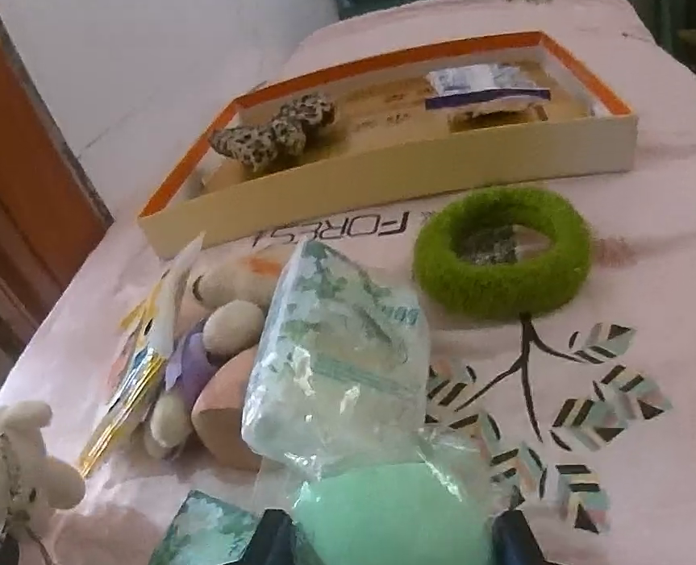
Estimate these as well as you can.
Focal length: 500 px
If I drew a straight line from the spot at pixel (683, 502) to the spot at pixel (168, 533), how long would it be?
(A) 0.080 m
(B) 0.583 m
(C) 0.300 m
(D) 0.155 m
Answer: D
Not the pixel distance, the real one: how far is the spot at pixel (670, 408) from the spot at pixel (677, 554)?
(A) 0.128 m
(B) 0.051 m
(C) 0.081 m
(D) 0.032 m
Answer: B
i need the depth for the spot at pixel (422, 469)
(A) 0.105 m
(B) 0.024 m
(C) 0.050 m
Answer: A
